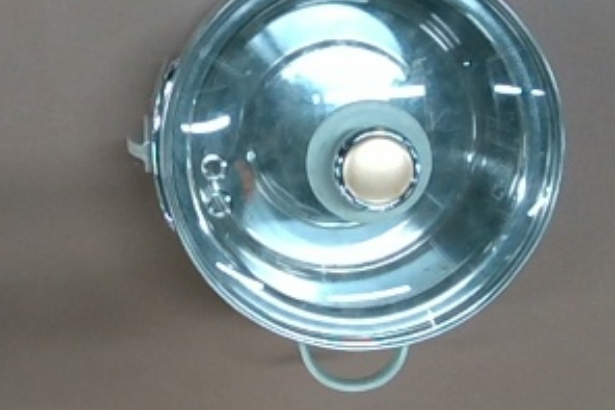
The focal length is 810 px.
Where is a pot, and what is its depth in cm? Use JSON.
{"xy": [352, 146], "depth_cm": 42.6}
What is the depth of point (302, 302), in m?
0.512
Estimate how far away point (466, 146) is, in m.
0.543
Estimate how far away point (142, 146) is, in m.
0.517
